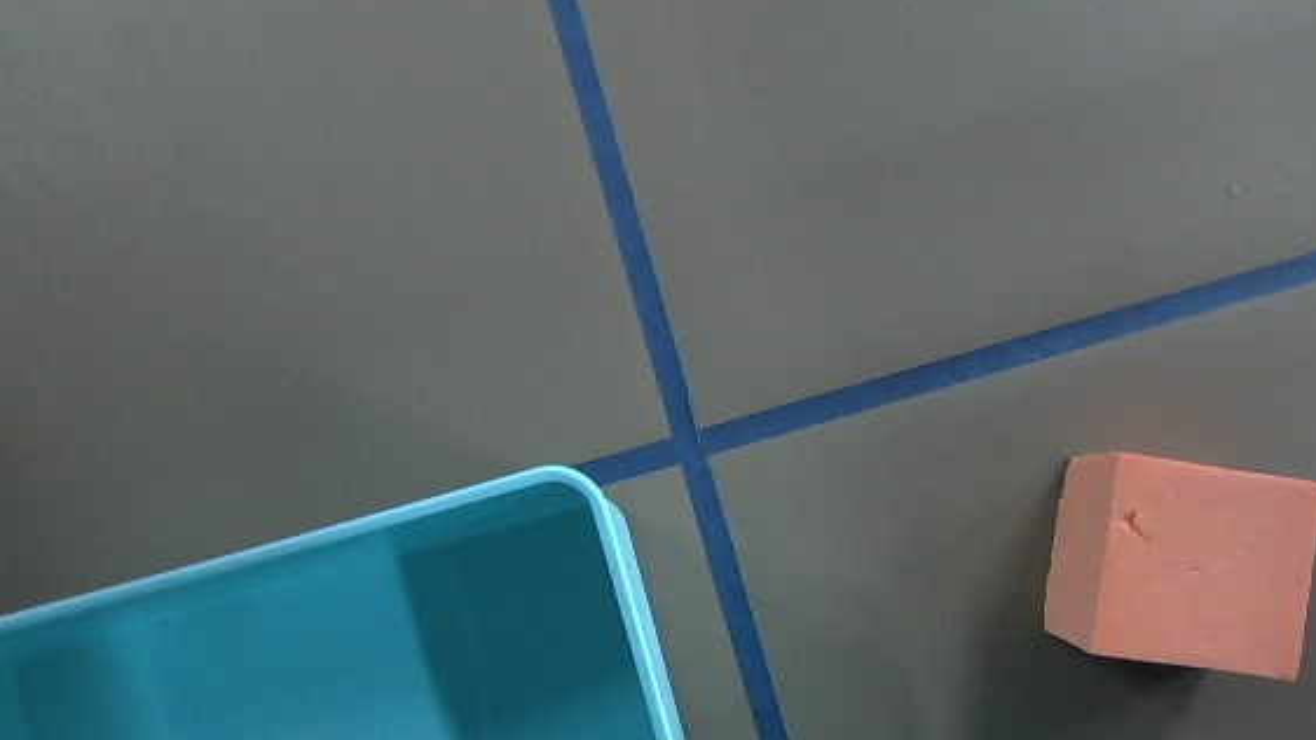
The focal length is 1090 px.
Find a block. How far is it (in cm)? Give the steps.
Pixel: (1179, 560)
Opposite edges: (1054, 545), (1310, 581)
Span in the image = sqrt((1310 - 1054)^2 + (581 - 545)^2) = 259 px
True span ≈ 7.8 cm
Depth = focal length * true span / span in the image = 1090 * 7.8 / 259 = 32.8 cm
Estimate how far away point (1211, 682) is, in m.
0.383
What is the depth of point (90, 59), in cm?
38.2
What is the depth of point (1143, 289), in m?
0.382
